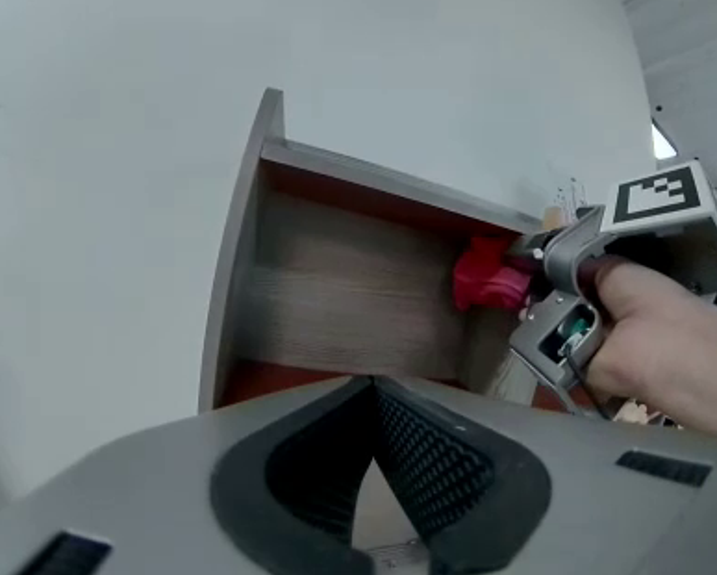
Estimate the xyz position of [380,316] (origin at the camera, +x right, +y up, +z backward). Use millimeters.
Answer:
(28, -38, -364)

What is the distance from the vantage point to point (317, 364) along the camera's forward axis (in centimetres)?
35.3

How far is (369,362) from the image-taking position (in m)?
0.367

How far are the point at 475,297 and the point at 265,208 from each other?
250 millimetres

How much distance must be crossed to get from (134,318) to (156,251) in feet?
0.284

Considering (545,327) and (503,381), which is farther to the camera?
(503,381)

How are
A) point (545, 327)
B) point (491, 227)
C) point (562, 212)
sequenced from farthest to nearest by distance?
point (562, 212), point (491, 227), point (545, 327)

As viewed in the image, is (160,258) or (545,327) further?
(160,258)

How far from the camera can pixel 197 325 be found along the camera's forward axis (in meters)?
0.314

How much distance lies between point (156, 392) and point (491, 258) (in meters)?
0.425

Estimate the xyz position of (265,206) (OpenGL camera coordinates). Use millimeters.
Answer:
(-106, 89, -300)

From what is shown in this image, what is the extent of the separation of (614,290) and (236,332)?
1.063 feet

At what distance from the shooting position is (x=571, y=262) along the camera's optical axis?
0.136 metres

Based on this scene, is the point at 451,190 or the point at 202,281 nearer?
the point at 202,281

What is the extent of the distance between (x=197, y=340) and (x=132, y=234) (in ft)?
0.486

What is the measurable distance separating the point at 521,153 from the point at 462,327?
30.9cm

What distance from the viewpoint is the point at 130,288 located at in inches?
11.50

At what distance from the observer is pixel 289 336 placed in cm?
34.1

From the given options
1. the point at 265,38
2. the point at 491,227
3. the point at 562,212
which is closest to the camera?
the point at 491,227

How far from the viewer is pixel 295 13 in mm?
280

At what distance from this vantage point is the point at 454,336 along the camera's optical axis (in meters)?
0.395

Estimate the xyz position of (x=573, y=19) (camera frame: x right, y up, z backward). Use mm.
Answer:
(558, 673, -394)

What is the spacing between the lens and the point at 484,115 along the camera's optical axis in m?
0.364
